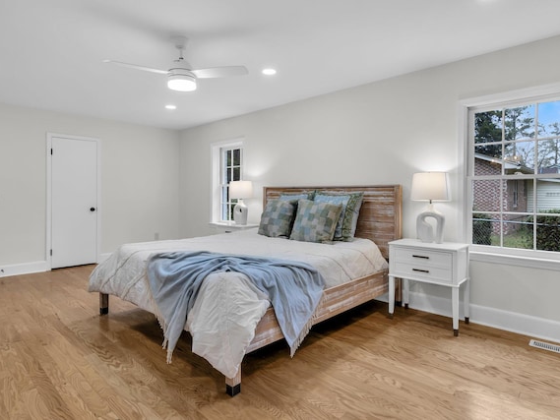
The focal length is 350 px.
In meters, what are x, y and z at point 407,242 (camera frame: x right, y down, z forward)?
(1.18, 0.30, 3.17)

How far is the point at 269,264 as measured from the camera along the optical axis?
2401 millimetres

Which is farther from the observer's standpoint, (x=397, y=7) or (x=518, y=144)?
(x=518, y=144)

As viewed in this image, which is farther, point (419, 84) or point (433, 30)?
point (419, 84)

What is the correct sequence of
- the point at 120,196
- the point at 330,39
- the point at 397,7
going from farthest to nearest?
the point at 120,196
the point at 330,39
the point at 397,7

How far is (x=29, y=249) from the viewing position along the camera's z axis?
5059 mm

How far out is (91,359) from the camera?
7.90 ft

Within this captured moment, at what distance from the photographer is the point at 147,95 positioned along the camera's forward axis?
174 inches

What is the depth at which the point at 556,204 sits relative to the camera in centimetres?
278

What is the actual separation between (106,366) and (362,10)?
2950 millimetres

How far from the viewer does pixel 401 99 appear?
357 cm

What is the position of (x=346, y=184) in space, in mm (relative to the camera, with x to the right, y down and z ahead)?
(786, -300, 4040)

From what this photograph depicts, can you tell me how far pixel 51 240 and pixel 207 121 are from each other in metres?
2.98

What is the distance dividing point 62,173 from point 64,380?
4.07 meters

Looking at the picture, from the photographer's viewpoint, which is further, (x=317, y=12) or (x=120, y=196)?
(x=120, y=196)

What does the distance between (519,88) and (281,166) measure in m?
2.81

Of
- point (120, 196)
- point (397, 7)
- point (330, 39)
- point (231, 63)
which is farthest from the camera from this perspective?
point (120, 196)

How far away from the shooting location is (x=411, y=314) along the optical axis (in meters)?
3.30

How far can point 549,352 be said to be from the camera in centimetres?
248

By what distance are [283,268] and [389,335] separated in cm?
114

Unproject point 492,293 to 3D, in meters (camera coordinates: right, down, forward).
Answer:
(1.86, 0.73, 2.99)

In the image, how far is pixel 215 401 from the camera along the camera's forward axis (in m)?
1.91

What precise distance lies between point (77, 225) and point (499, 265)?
5.66 metres
